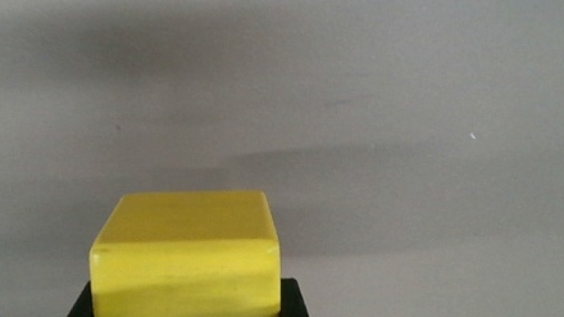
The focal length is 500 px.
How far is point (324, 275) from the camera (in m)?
0.225
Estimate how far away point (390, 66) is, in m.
0.196
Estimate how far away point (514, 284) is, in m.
0.224
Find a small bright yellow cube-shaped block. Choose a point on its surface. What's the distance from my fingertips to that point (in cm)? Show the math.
Where the fingertips would meet: pixel (192, 303), depth ~ 16.4 cm
Small bright yellow cube-shaped block: pixel (186, 274), depth ~ 12.6 cm
Forward = object depth - fingertip depth = 12.6 - 16.4 = -3.8 cm
Right of the fingertips ~ 0.1 cm
Down from the fingertips ~ -2.1 cm
Total distance = sqrt(forward**2 + right**2 + down**2) = sqrt((-3.8)**2 + 0.1**2 + (-2.1)**2) = 4.3 cm
